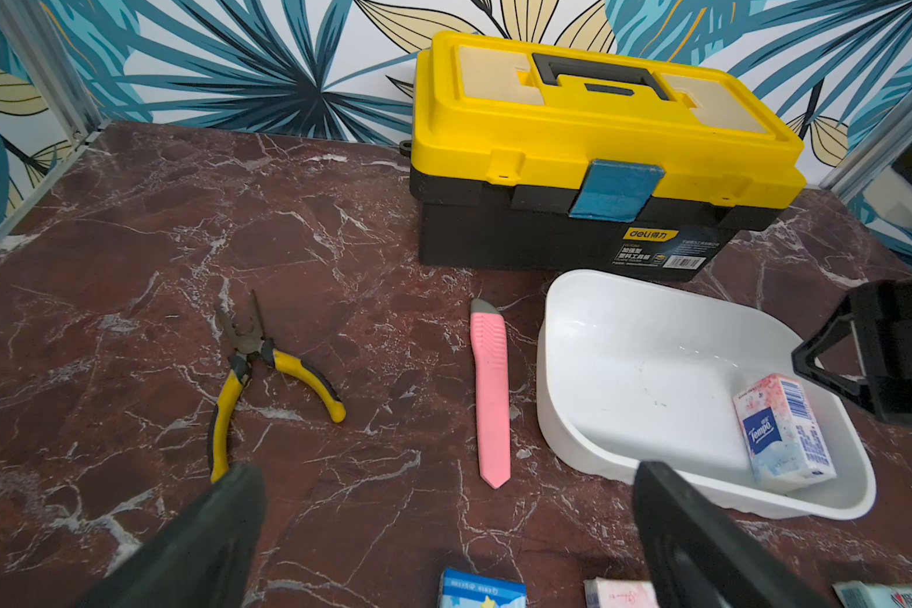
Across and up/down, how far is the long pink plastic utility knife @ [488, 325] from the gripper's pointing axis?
Right by 1.6 inches, down by 5.4 inches
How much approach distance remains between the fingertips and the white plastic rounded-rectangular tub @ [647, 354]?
9.8 inches
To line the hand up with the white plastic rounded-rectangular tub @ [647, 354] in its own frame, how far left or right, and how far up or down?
Right by 8.0 inches, down by 6.8 inches
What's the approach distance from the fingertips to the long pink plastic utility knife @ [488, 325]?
9.7 inches
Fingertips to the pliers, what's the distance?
11.5 inches
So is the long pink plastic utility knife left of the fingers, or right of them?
Right
